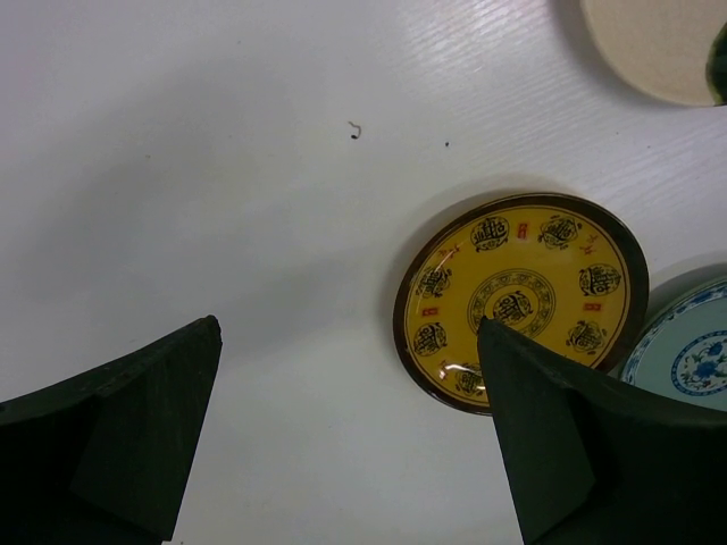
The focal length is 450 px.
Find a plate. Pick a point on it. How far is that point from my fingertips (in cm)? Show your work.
Where the fingertips would meet: pixel (347, 328), depth ≈ 14.9 cm
Plate: pixel (546, 263), depth ≈ 26.4 cm
Ahead = object depth − fingertip depth = 26.4 − 14.9 = 11.5 cm
Right of the fingertips ≈ 11.3 cm
Down from the fingertips ≈ -2.4 cm
Straight-line distance = √(ahead² + right² + down²) = √(11.5² + 11.3² + (-2.4)²) = 16.3 cm
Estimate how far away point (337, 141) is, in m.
0.234
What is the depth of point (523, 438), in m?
0.108
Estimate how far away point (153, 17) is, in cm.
20.7
